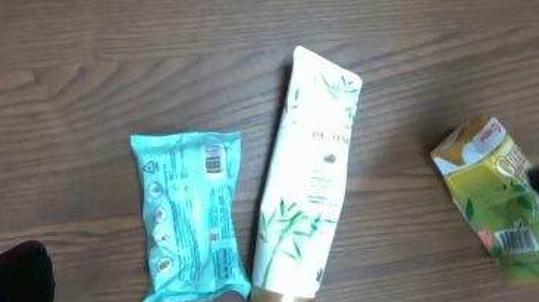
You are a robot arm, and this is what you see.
[request] How far is the white tube at pixel 303,192 laterally from where the fingertips are?
[reply] Right 7 millimetres
[request] How far is the pale green packet at pixel 190,163 laterally from where the fingertips are?
[reply] Left 79 millimetres
[request] What is the depth gap between the gripper fingertips and the white tube at pixel 303,192, along the approach direction only?
[reply] 226 millimetres
[request] Tell me the along-axis distance from the gripper's tips to the pale green packet at pixel 190,163.
[reply] 236 millimetres
